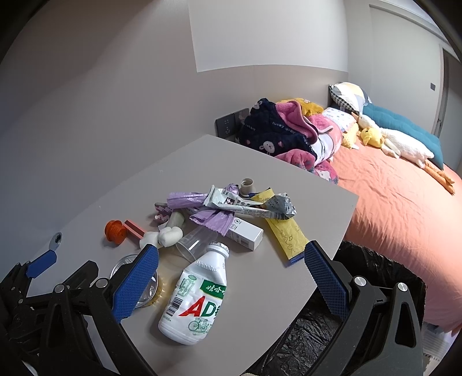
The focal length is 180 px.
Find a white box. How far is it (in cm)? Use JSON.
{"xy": [245, 234], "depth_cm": 25.1}
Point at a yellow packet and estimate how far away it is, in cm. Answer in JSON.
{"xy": [289, 237], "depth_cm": 25.1}
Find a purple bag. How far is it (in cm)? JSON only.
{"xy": [214, 217], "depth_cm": 25.4}
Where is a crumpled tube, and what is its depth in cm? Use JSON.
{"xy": [251, 205], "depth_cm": 28.2}
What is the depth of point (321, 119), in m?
0.727
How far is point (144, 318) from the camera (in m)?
0.184
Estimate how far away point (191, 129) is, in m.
0.530
